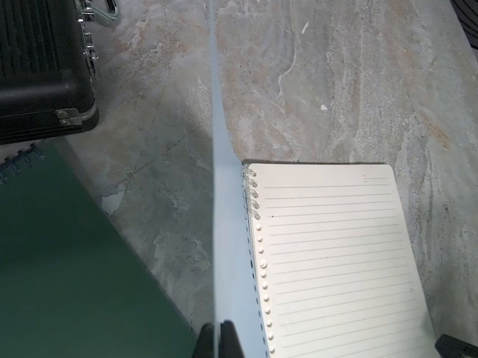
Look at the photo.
Based on this wrist cam shot, is the dark green notebook located at <9, 310> left of where the TCP is now? Reply YES or NO.
YES
For alignment with the beige notebook located at <349, 334>, would you move the gripper left or right? Tell me briefly.
Right, no doubt.
What's the camera's distance to the dark green notebook located at <9, 310> in mm? Tell me briefly.
Looks like 181 mm.
What is the projected distance from the fingertips to the beige notebook located at <349, 334> along the approach direction in mm? Tell me briefly.
The beige notebook located at <349, 334>: 92 mm.
